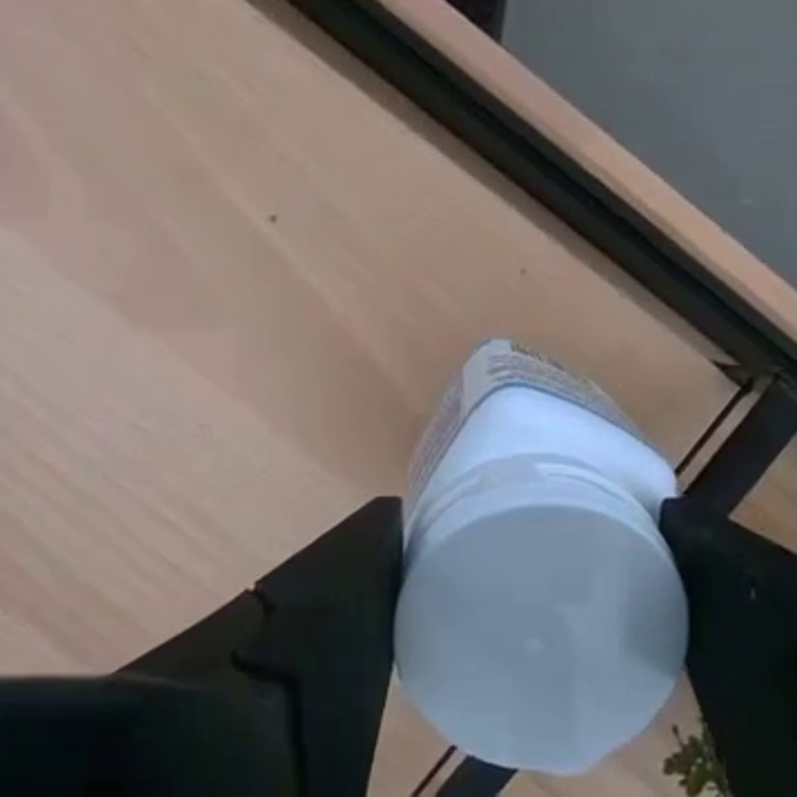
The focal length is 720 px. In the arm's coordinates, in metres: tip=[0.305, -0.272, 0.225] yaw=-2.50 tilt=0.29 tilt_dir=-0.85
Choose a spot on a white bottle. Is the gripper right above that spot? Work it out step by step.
White bottle: pixel (544, 611)
Spot straight below the gripper: (539, 522)
Offset right in the image ≈ -0.001 m
Offset up in the image ≈ -0.007 m
Image right, in the arm's axes = (cos(yaw), sin(yaw)) = (cos(-2.50), sin(-2.50)) = (-0.801, -0.598)
Image up, in the arm's axes = (-sin(yaw), cos(yaw)) = (0.598, -0.801)
Move = offset right * image right + offset up * image up = -0.001 * (-0.801, -0.598) + (-0.007) * (0.598, -0.801) = (-0.003, 0.006) m
Goal = tip + move = (0.305, -0.272) + (-0.003, 0.006) = (0.302, -0.266) m
Length of the move = sqrt((-0.003)^2 + 0.006^2) = 0.007 m
Lined up (within 0.02 m)? 0.007 < 0.02, so yes
